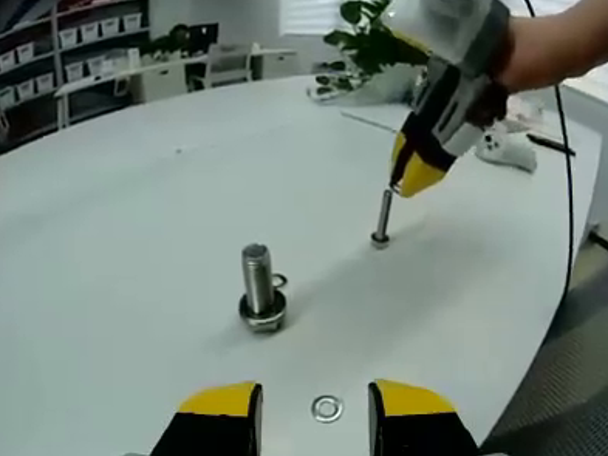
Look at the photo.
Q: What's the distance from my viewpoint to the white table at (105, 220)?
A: 14.6 inches
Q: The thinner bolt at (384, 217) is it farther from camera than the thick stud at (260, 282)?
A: Yes
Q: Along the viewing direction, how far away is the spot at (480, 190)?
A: 17.8 inches
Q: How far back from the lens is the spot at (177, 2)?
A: 168.9 inches
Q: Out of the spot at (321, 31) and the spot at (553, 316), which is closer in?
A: The spot at (553, 316)
